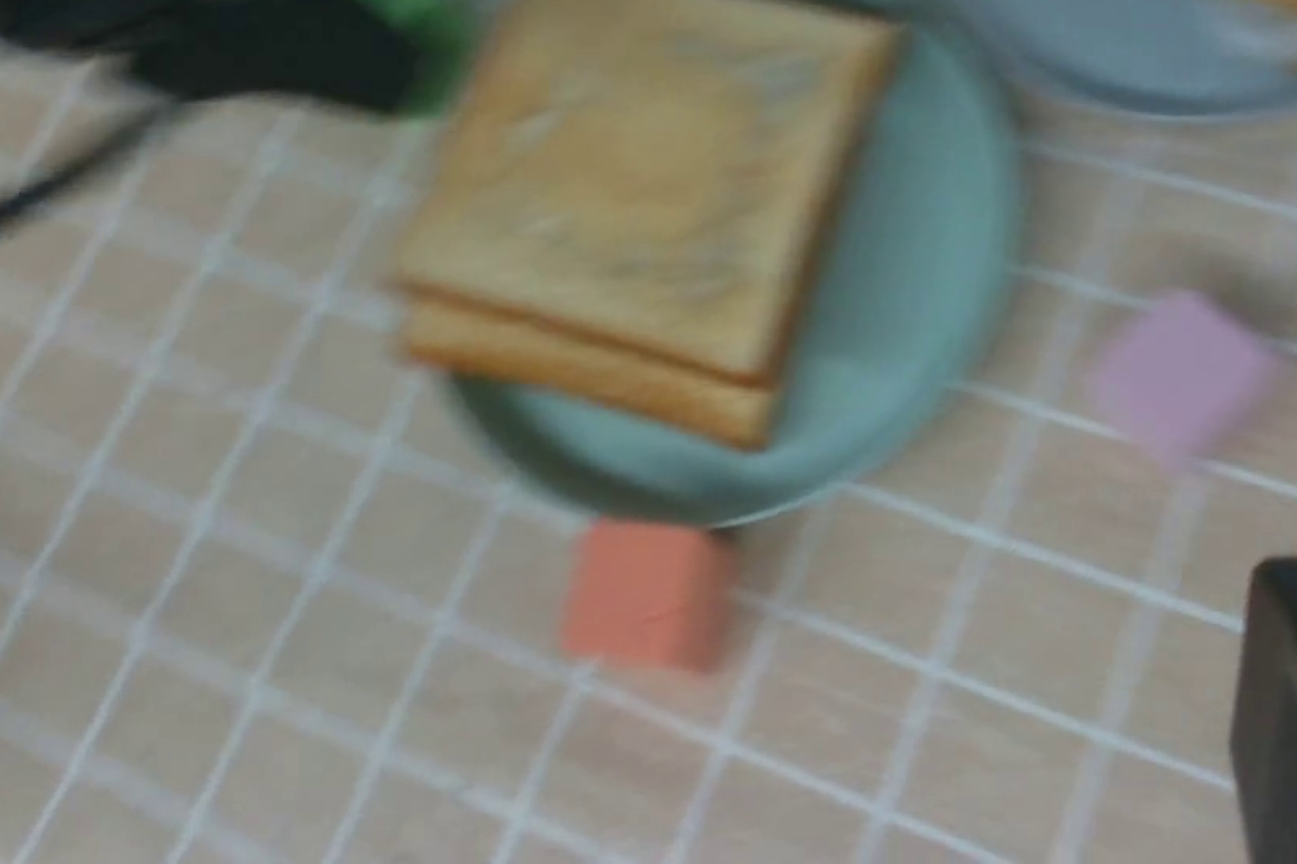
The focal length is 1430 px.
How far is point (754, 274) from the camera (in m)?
0.399
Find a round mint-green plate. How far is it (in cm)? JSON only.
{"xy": [923, 245], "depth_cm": 44.0}
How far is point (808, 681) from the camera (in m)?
0.405
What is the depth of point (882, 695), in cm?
39.9
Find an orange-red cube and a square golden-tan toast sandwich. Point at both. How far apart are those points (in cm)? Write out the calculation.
Orange-red cube: at (657, 569), depth ≈ 39.2 cm
Square golden-tan toast sandwich: at (670, 95), depth ≈ 42.3 cm
Offset in the image plane ≈ 13.5 cm
Depth offset = 42.3 − 39.2 = 3.1 cm
Total distance = √(offset in the image plane² + depth offset²) = √(13.5² + 3.1²) = 13.9 cm
